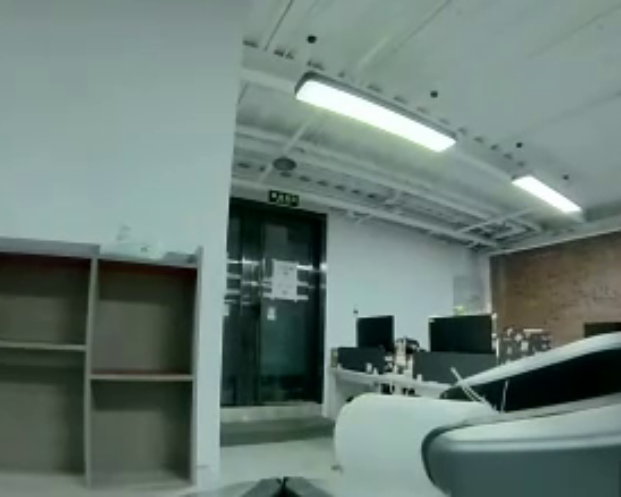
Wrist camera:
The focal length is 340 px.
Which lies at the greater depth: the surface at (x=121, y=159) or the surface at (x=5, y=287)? the surface at (x=121, y=159)
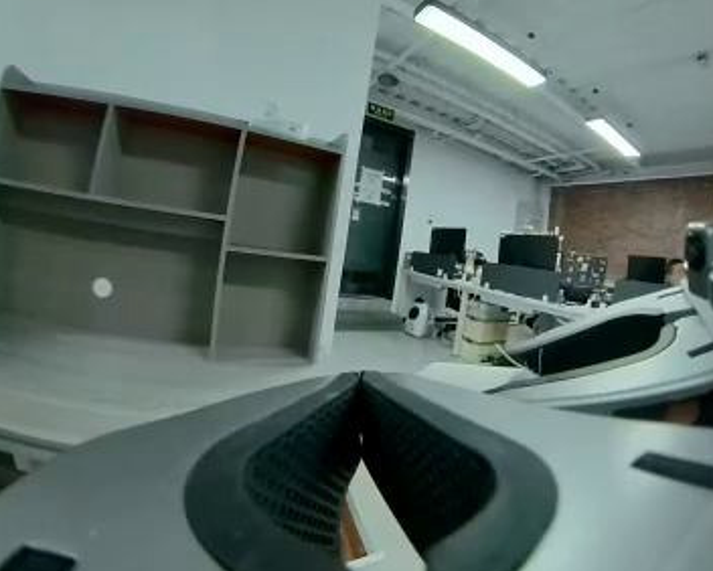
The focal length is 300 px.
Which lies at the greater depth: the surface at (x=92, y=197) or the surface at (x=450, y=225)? the surface at (x=450, y=225)
